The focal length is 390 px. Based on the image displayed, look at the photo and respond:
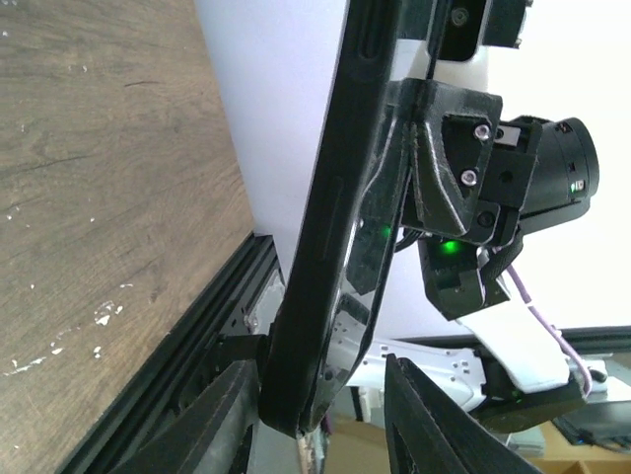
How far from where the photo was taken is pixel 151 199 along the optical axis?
16.27 inches

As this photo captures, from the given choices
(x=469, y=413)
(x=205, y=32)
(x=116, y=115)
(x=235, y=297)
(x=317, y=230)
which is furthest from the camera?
(x=205, y=32)

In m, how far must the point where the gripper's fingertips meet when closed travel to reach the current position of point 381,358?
0.37

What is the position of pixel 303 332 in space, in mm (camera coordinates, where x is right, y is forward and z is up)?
(-4, 85, -20)

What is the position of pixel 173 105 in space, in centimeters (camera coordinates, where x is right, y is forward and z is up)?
(-18.2, 47.8, 16.8)

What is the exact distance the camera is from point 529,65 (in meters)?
0.58

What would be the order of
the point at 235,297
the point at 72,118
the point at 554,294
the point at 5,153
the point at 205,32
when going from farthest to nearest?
1. the point at 554,294
2. the point at 205,32
3. the point at 235,297
4. the point at 72,118
5. the point at 5,153

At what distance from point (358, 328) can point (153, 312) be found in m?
0.34

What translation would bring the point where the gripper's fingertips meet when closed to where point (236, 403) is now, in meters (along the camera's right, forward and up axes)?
(-0.016, -0.023, 0.004)

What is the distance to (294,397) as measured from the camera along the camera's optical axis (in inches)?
3.53

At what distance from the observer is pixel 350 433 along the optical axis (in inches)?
133.02

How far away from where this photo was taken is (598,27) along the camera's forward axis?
1.789 ft

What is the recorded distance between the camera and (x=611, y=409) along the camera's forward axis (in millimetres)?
657

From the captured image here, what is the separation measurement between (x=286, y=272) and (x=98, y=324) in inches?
19.41

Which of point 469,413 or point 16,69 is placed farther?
point 469,413

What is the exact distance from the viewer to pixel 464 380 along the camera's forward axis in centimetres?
44.4

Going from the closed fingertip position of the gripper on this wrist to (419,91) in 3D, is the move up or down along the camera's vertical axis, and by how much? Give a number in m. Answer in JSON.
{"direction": "up", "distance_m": 0.082}

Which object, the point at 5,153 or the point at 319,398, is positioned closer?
the point at 319,398

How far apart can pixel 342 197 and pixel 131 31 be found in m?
0.45

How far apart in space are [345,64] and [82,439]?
1.130 feet

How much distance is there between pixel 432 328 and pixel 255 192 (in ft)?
1.47

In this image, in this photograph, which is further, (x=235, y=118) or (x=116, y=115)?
(x=235, y=118)

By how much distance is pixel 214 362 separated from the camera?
467mm

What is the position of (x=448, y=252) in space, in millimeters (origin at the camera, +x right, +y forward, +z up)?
(98, 294, -9)

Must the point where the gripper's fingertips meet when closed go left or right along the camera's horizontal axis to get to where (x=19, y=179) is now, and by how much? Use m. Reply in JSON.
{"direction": "left", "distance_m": 0.213}

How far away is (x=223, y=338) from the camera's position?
0.50m
